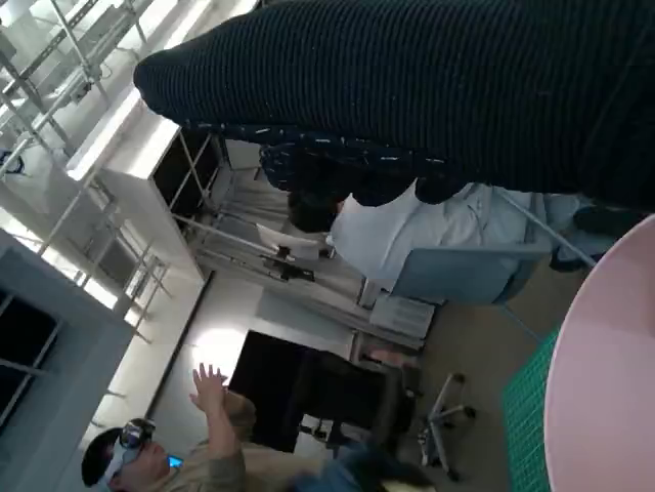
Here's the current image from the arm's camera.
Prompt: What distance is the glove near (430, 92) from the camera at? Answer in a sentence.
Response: The glove near (430, 92) sits 7 centimetres from the camera.

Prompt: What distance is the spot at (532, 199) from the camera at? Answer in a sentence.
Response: The spot at (532, 199) sits 108 centimetres from the camera.

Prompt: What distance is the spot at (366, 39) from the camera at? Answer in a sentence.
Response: The spot at (366, 39) sits 7 centimetres from the camera.

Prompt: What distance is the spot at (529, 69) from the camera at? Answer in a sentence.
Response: The spot at (529, 69) sits 6 centimetres from the camera.

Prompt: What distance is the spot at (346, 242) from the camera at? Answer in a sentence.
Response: The spot at (346, 242) sits 128 centimetres from the camera.

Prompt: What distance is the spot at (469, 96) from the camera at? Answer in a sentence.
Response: The spot at (469, 96) sits 7 centimetres from the camera.

